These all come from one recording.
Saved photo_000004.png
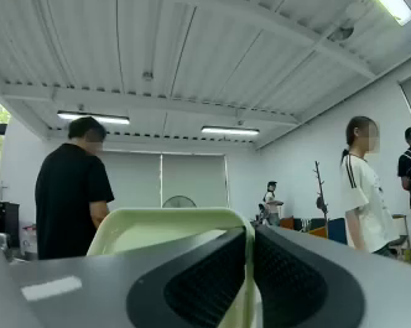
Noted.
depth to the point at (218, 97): 2.93m.
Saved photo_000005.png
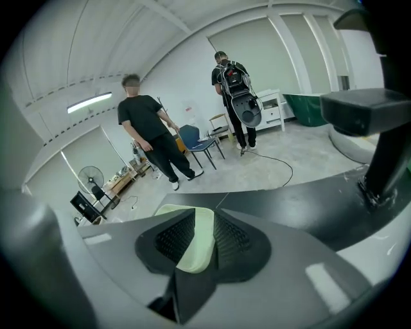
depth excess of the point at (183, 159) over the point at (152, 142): 0.27m.
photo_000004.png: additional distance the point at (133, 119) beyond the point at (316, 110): 0.59m.
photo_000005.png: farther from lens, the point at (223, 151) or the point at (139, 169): The point at (139, 169).
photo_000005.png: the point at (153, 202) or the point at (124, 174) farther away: The point at (124, 174).
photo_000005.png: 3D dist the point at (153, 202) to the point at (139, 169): 2.32m.
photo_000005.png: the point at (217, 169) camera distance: 1.57m.
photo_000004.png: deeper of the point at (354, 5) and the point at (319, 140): The point at (319, 140).
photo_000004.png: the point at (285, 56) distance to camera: 1.95m.
